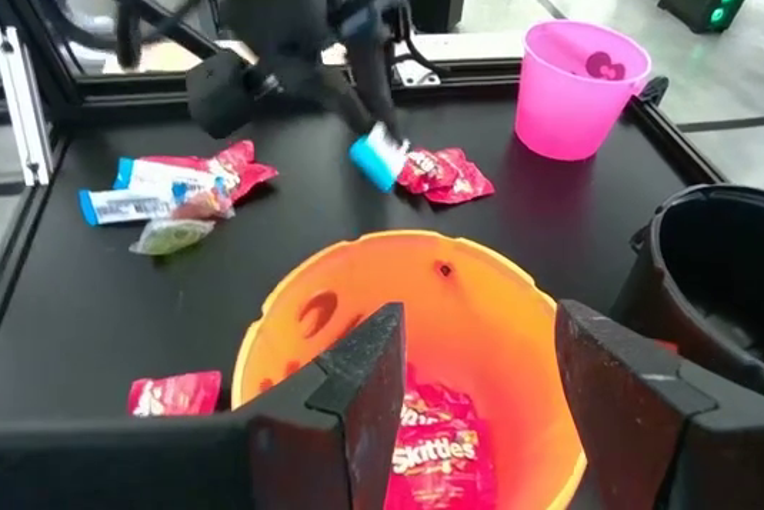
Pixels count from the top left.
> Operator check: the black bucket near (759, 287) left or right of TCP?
right
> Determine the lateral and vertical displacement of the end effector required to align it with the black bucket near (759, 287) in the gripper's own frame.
right by 26.4 cm, down by 11.2 cm
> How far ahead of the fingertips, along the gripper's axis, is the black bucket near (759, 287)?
26.2 cm
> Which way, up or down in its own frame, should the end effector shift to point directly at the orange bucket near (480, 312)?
down
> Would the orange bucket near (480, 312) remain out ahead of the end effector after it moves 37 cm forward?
nope
